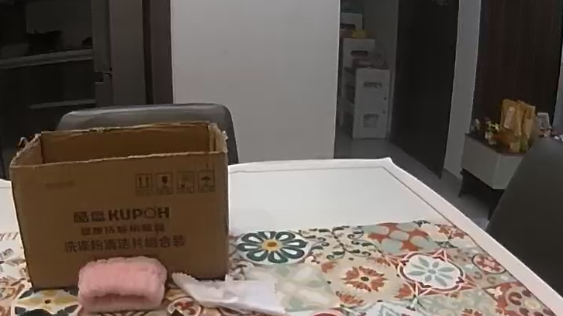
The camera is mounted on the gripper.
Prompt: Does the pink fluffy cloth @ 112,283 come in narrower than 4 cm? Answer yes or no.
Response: No

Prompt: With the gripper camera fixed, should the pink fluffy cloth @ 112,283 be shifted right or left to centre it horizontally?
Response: Right

